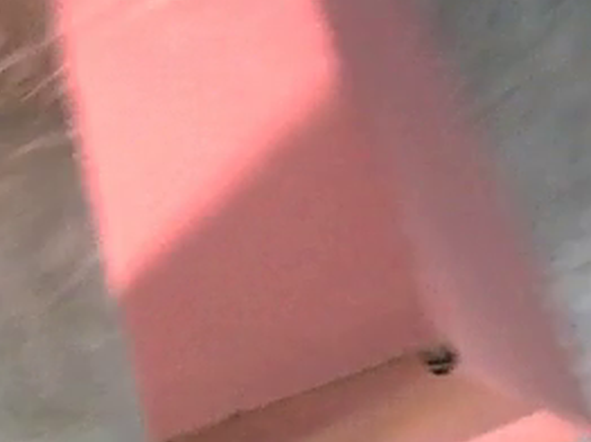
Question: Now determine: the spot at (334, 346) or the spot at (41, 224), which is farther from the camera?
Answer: spot at (41, 224)

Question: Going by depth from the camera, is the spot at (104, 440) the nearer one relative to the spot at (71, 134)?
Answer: No.

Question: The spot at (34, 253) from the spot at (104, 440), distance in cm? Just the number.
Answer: 10.1

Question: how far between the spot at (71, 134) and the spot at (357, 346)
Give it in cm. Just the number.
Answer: 13.8

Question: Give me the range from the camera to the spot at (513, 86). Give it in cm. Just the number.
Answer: 42.6

